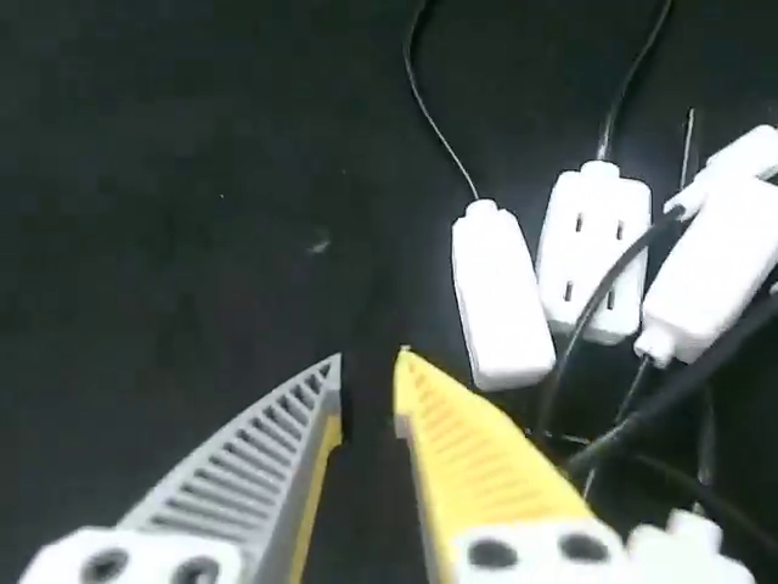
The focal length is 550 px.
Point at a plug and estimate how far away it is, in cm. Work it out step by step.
Position in the image: (506, 331)
Edge pixels: (477, 200), (518, 386)
Span in pixels = sqrt((518 - 477)^2 + (386 - 200)^2) = 190 px
Actual span: about 5.4 cm
Distance from the camera = focal length * actual span / span in pixels = 550 * 5.4 / 190 = 15.6 cm
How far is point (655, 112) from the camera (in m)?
0.187
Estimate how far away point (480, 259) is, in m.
0.151
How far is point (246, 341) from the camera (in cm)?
17.8
